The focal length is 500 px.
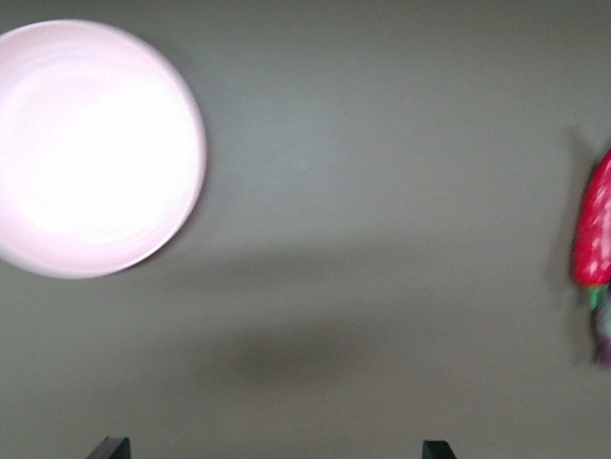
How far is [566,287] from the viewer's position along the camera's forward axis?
1.541 feet

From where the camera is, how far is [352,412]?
17.90 inches

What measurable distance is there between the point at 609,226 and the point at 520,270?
8.6 cm

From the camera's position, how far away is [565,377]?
1.558 feet

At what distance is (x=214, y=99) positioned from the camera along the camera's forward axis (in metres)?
0.426

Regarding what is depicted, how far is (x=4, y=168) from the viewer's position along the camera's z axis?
407 mm

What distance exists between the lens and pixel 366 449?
0.458 metres

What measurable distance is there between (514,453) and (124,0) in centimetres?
54.4

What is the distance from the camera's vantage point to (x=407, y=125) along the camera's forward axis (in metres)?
0.444

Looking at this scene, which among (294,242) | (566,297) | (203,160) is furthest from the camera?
(566,297)

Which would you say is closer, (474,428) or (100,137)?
(100,137)

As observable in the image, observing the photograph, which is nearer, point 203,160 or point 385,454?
point 203,160

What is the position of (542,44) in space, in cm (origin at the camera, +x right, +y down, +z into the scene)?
(21.3, -16.6, 45.2)

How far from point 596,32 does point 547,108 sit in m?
0.080

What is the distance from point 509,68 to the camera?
45.0cm

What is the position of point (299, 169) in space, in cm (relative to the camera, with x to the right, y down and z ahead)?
(-0.5, -5.2, 43.7)

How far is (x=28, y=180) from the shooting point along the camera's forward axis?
0.411 metres

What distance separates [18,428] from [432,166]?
1.432 ft

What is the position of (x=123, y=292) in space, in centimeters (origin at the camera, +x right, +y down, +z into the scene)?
(-15.8, 5.5, 42.9)

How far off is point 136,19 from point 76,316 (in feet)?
0.835

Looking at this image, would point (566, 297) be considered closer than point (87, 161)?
No

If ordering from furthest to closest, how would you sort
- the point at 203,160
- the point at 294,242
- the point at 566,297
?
the point at 566,297 > the point at 294,242 > the point at 203,160

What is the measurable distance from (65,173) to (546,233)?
0.432 metres
